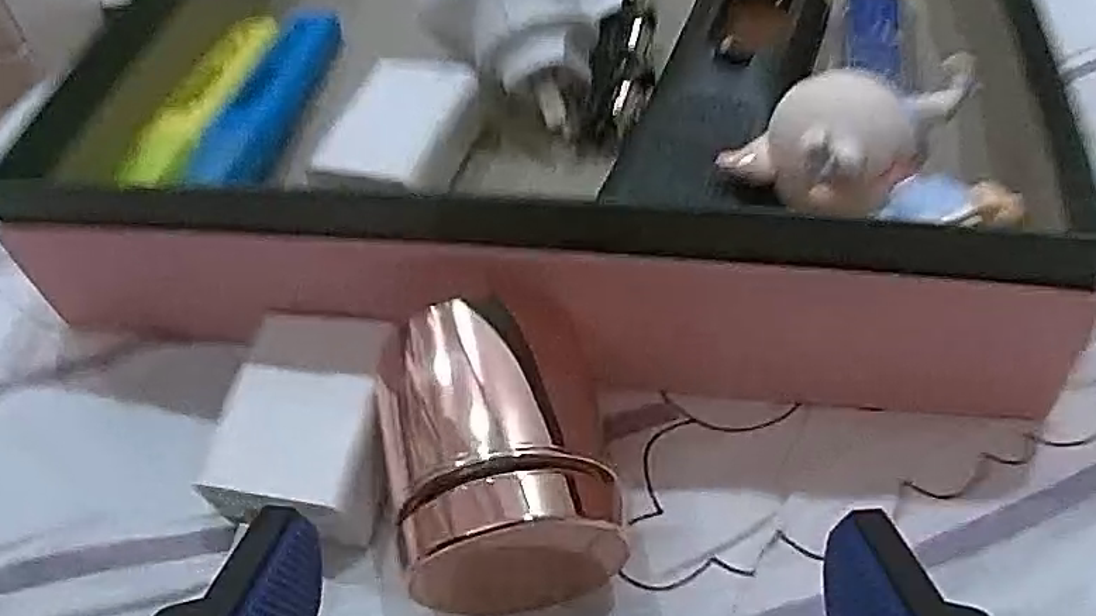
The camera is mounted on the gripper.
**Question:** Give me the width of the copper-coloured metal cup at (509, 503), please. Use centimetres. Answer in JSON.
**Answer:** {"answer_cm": 4.1}

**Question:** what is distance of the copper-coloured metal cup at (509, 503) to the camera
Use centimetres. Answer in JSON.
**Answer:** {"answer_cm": 15.0}

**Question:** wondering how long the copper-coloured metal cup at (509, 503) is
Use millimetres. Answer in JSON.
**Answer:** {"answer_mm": 64}

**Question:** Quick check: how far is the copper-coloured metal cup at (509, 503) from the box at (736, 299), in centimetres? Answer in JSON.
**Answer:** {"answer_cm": 6.2}

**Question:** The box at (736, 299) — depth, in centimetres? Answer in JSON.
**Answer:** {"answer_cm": 17.4}

